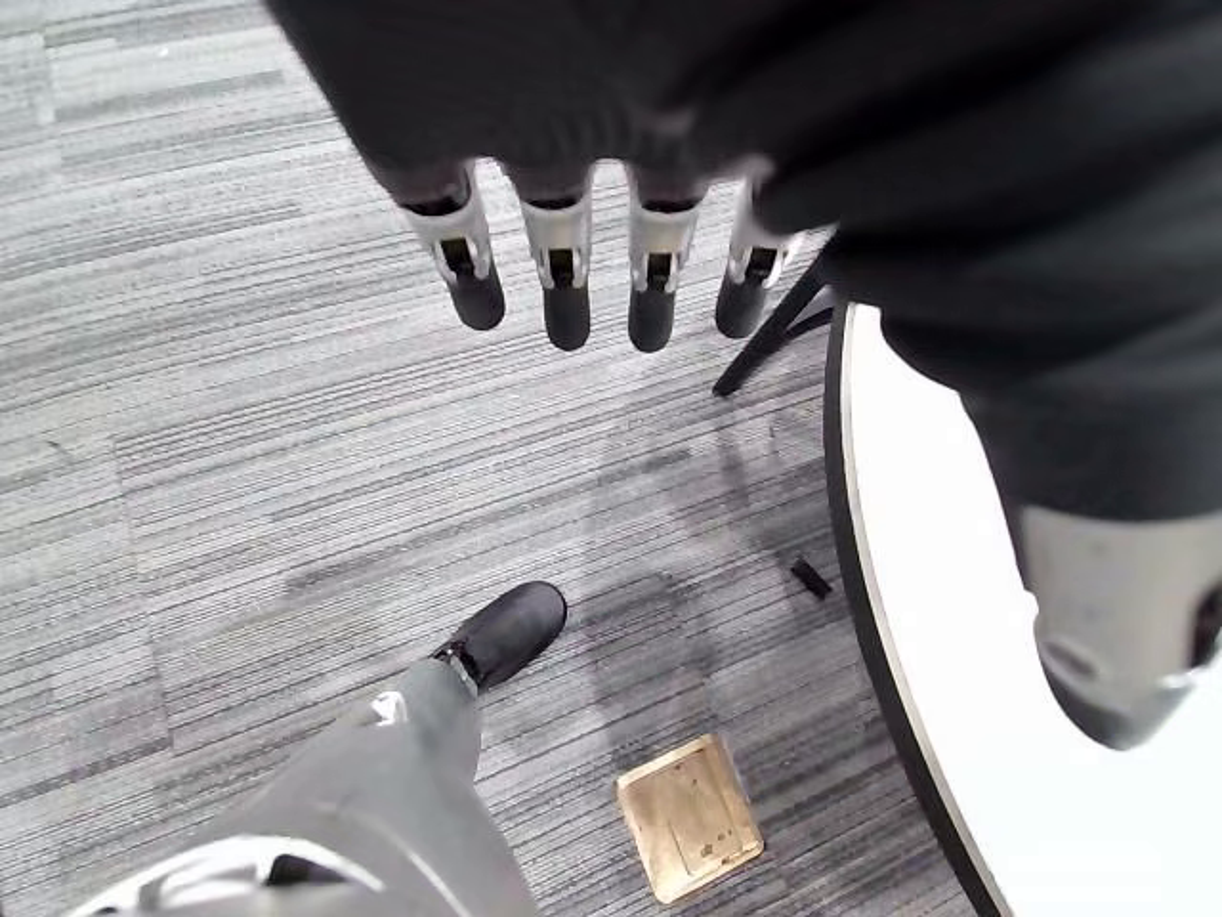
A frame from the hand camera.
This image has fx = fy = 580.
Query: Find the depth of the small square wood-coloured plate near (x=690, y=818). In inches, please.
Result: 20.6 inches
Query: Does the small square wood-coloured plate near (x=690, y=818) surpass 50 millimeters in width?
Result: Yep
